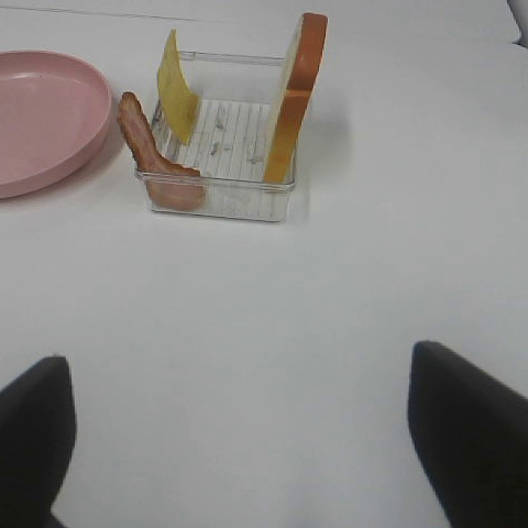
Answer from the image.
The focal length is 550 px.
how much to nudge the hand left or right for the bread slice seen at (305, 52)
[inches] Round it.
right 2 inches
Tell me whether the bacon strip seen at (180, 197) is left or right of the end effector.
left
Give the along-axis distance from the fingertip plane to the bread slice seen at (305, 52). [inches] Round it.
roughly 13 inches
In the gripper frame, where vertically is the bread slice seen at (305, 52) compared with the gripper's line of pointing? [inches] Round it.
up 2 inches
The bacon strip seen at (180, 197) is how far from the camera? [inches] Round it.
roughly 18 inches
